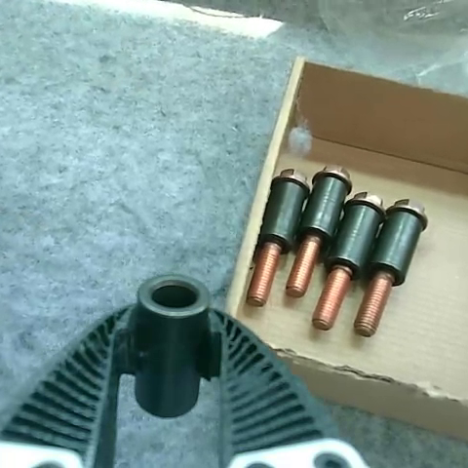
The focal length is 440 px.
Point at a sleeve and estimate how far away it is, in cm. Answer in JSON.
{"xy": [167, 355], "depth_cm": 11.0}
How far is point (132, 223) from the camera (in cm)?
22.6
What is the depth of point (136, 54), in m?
0.300
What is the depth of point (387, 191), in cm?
24.4
